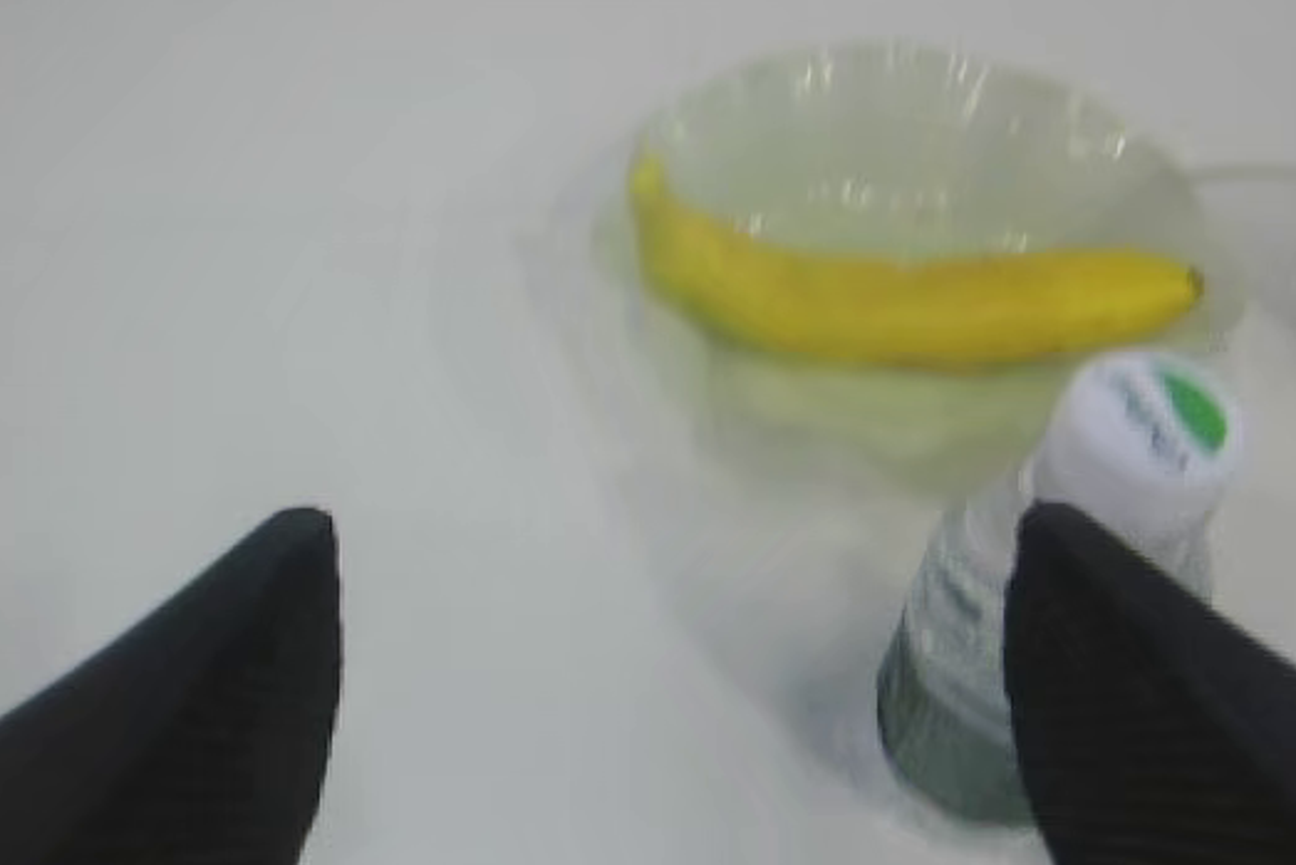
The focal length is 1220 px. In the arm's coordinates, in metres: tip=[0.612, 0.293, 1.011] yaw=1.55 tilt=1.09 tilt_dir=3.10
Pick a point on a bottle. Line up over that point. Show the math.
Bottle: at (965, 623)
Going straight down, the gripper lands: below the image
Error right in the image: about 0.071 m
Error up in the image: about 0.061 m
Image right, in the arm's axes = (cos(yaw), sin(yaw)) = (cos(1.55), sin(1.55)) = (0.021, 1.000)
Image up, in the arm's axes = (-sin(yaw), cos(yaw)) = (-1.000, 0.021)
Move = error right * image right + error up * image up = 0.071 * (0.021, 1.000) + 0.061 * (-1.000, 0.021) = (-0.060, 0.072) m
Target = tip + move = (0.612, 0.293) + (-0.060, 0.072) = (0.552, 0.365) m
Distance to move = sqrt((-0.060)^2 + 0.072^2) = 0.094 m
Lined up before moving (within 0.02 m)? 0.094 >= 0.02, so no
